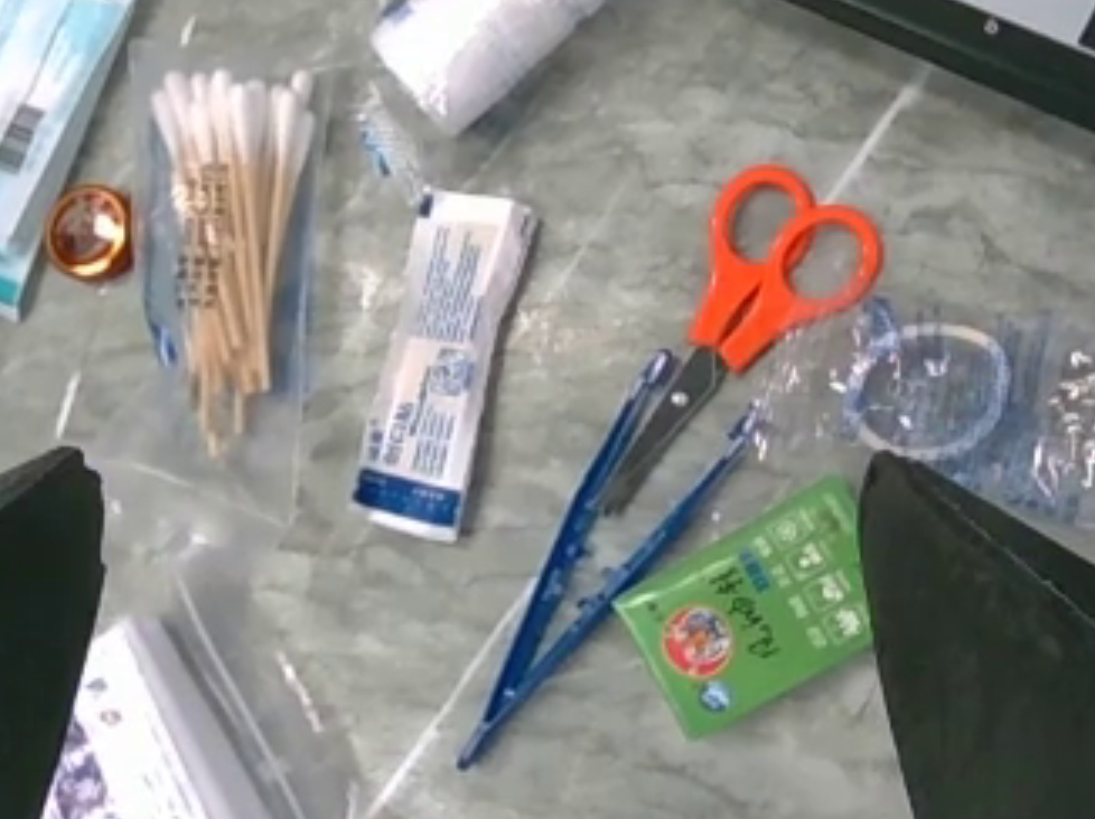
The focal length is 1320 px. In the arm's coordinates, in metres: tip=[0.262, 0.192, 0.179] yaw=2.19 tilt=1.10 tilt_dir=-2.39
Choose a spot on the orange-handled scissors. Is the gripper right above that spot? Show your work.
Orange-handled scissors: at (754, 293)
Going straight down, the gripper lands at: (693, 542)
Gap right in the picture ≈ 0.016 m
Gap up in the picture ≈ 0.057 m
Picture right, in the arm's axes = (cos(yaw), sin(yaw)) = (cos(2.19), sin(2.19)) = (-0.580, 0.814)
Picture up, in the arm's axes = (-sin(yaw), cos(yaw)) = (-0.814, -0.580)
Move = gap right · picture right + gap up · picture up = 0.016 · (-0.580, 0.814) + 0.057 · (-0.814, -0.580) = (-0.056, -0.020) m
New position = tip + move = (0.262, 0.192) + (-0.056, -0.020) = (0.206, 0.172) m
Length of the move = √((-0.056)² + (-0.020)²) = 0.059 m
Lined up (within 0.02 m)? 0.059 ≥ 0.02, so no
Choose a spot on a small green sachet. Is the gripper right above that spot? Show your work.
Small green sachet: at (754, 615)
Going straight down, the gripper lands at: (693, 542)
Gap right in the picture ≈ 0.015 m
Gap up in the picture ≈ -0.017 m
Picture right, in the arm's axes = (cos(yaw), sin(yaw)) = (cos(2.19), sin(2.19)) = (-0.580, 0.814)
Picture up, in the arm's axes = (-sin(yaw), cos(yaw)) = (-0.814, -0.580)
Move = gap right · picture right + gap up · picture up = 0.015 · (-0.580, 0.814) + (-0.017) · (-0.814, -0.580) = (0.005, 0.022) m
New position = tip + move = (0.262, 0.192) + (0.005, 0.022) = (0.267, 0.214) m
Length of the move = √(0.005² + 0.022²) = 0.023 m
Lined up (within 0.02 m)? 0.023 ≥ 0.02, so no
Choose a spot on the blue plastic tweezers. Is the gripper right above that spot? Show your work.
Blue plastic tweezers: at (586, 615)
Going straight down, the gripper lands at: (693, 542)
Gap right in the picture ≈ -0.024 m
Gap up in the picture ≈ -0.017 m
Picture right, in the arm's axes = (cos(yaw), sin(yaw)) = (cos(2.19), sin(2.19)) = (-0.580, 0.814)
Picture up, in the arm's axes = (-sin(yaw), cos(yaw)) = (-0.814, -0.580)
Move = gap right · picture right + gap up · picture up = -0.024 · (-0.580, 0.814) + (-0.017) · (-0.814, -0.580) = (0.028, -0.010) m
New position = tip + move = (0.262, 0.192) + (0.028, -0.010) = (0.290, 0.182) m
Length of the move = √(0.028² + (-0.010)²) = 0.030 m
Lined up (within 0.02 m)? 0.030 ≥ 0.02, so no
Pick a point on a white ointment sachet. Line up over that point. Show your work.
White ointment sachet: at (445, 360)
Going straight down, the gripper lands at: (693, 542)
Gap right in the picture ≈ -0.057 m
Gap up in the picture ≈ 0.043 m
Picture right, in the arm's axes = (cos(yaw), sin(yaw)) = (cos(2.19), sin(2.19)) = (-0.580, 0.814)
Picture up, in the arm's axes = (-sin(yaw), cos(yaw)) = (-0.814, -0.580)
Move = gap right · picture right + gap up · picture up = -0.057 · (-0.580, 0.814) + 0.043 · (-0.814, -0.580) = (-0.002, -0.071) m
New position = tip + move = (0.262, 0.192) + (-0.002, -0.071) = (0.260, 0.121) m
Length of the move = √((-0.002)² + (-0.071)²) = 0.071 m
Already lined up (within 0.02 m)? 0.071 ≥ 0.02, so no
